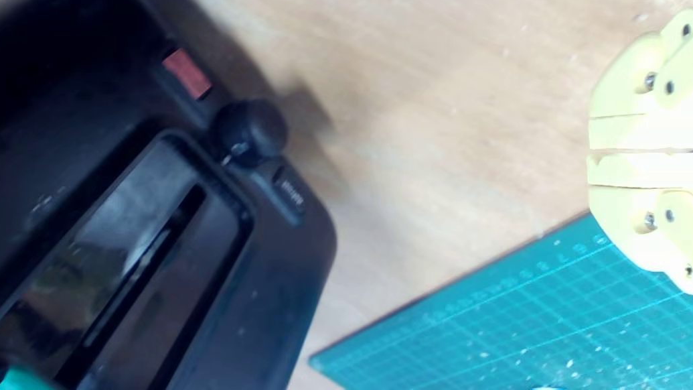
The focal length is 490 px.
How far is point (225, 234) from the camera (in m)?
0.25
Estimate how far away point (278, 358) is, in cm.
25.6
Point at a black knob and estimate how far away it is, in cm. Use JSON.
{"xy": [251, 131], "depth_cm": 26.0}
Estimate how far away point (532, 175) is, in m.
0.29
